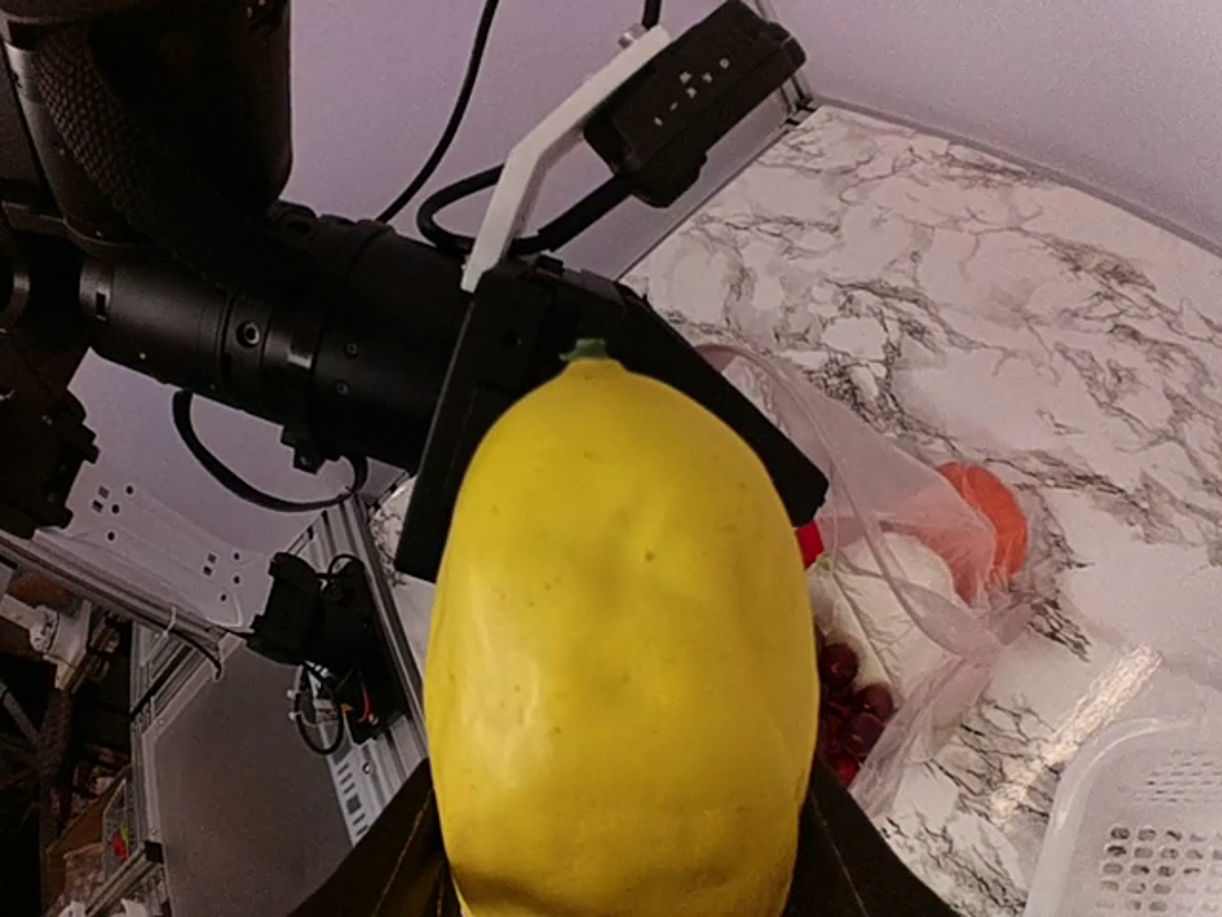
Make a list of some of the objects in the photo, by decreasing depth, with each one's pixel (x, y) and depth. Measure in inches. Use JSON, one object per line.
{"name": "orange fruit", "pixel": [978, 486], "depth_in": 12.9}
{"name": "red grape bunch", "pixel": [852, 719], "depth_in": 11.3}

